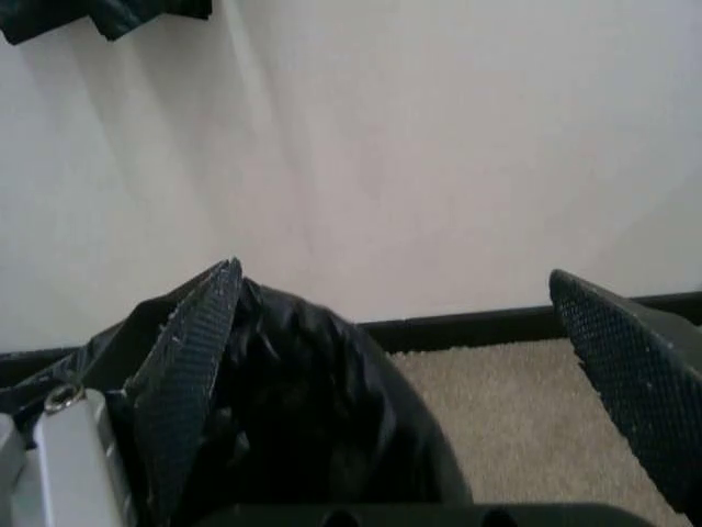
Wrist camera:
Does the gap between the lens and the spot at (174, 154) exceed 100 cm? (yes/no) no
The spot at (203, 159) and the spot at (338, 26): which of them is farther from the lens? the spot at (203, 159)
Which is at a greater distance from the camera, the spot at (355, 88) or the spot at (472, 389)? the spot at (472, 389)
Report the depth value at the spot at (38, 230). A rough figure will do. 46 cm
